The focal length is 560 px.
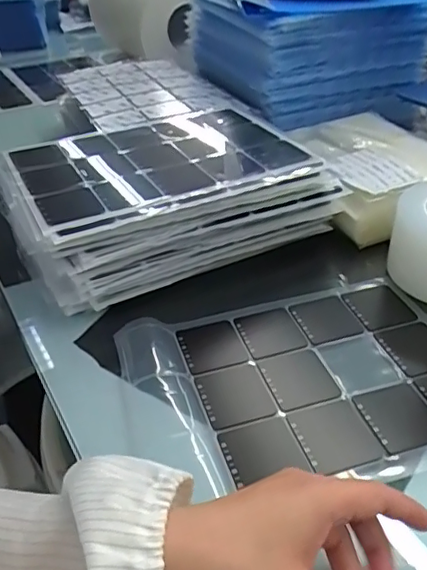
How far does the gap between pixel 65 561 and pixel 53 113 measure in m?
0.768

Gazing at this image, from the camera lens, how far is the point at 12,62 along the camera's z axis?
1.183m

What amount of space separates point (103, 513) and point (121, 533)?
0.043ft

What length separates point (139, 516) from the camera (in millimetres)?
250

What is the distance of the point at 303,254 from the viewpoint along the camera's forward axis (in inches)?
23.41

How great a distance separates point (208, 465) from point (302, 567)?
0.423ft

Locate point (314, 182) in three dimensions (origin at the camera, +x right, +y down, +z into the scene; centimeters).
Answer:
(9.6, -9.7, 53.2)

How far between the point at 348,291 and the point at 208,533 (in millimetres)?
322

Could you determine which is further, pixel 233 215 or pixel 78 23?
pixel 78 23

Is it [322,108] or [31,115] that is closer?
[322,108]

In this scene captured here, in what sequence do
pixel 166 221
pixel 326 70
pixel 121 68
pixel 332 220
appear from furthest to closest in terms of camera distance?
pixel 121 68, pixel 326 70, pixel 332 220, pixel 166 221

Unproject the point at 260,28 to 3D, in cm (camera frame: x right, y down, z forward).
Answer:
(5.5, -29.9, 65.7)

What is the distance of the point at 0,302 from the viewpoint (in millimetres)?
987

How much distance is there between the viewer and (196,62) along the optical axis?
899 millimetres

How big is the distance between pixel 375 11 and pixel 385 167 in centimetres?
21.4

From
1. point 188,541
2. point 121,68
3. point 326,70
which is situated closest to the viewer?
point 188,541

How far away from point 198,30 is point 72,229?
1.754ft

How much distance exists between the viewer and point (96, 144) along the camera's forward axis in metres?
0.608

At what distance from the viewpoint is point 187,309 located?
22.28 inches

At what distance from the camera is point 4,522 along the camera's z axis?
10.88 inches

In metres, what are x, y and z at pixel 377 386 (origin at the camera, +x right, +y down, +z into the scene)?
(0.124, 0.077, 0.420)

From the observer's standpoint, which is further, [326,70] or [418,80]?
[418,80]

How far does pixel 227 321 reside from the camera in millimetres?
491
